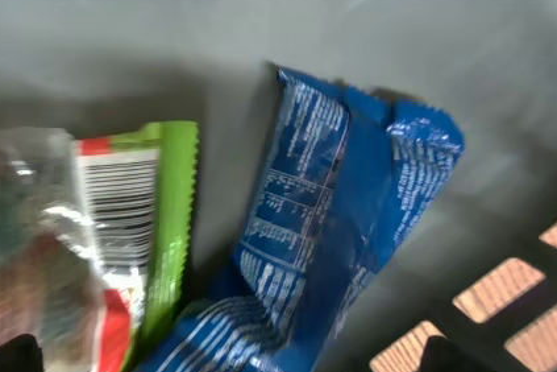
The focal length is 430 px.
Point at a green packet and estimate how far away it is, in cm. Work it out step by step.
Position in the image: (138, 162)
Edges: (136, 133), (151, 346)
Apparent size = √((151 − 136)² + (346 − 133)²) = 214 px
Real size ≈ 6.2 cm
Depth = focal length × real size / apparent size = 430 × 6.2 / 214 = 12.5 cm
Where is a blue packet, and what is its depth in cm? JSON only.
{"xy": [335, 215], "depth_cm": 11.6}
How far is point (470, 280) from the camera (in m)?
0.149
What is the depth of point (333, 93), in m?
0.125
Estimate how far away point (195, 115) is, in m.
0.134
